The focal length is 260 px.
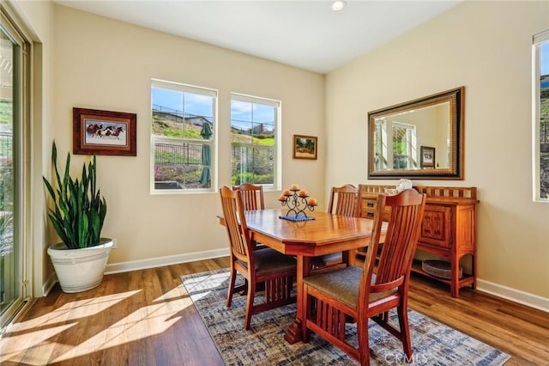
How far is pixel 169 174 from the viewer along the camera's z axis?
337cm

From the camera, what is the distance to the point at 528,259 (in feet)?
7.43

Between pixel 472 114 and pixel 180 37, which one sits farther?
pixel 180 37

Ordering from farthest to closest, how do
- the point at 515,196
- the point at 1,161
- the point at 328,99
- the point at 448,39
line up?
the point at 328,99, the point at 448,39, the point at 515,196, the point at 1,161

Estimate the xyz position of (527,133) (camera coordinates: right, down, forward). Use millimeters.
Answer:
(2155, -419, 2250)

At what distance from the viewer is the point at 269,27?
3.11 meters

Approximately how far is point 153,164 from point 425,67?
340 cm

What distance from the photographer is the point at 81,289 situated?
8.06 feet

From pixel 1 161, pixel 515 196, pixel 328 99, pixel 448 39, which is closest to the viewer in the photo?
pixel 1 161

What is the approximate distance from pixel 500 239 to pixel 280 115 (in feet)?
10.0

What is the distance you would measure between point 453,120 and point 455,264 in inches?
56.9

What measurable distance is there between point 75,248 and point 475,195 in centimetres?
385

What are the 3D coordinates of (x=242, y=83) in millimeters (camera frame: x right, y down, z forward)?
(-456, -1405, 3752)

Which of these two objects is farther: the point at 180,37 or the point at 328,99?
the point at 328,99

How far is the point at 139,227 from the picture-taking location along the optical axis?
3.12m

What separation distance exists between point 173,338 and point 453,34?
3745mm

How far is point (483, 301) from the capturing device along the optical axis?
230 centimetres

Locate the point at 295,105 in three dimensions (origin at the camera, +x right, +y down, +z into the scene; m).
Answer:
(0.34, -1.25, 4.25)

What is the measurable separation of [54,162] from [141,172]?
2.62ft

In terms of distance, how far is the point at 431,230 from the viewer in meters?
2.62

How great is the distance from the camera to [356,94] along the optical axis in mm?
3947

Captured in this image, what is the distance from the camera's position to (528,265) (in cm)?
226

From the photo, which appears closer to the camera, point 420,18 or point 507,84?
point 507,84
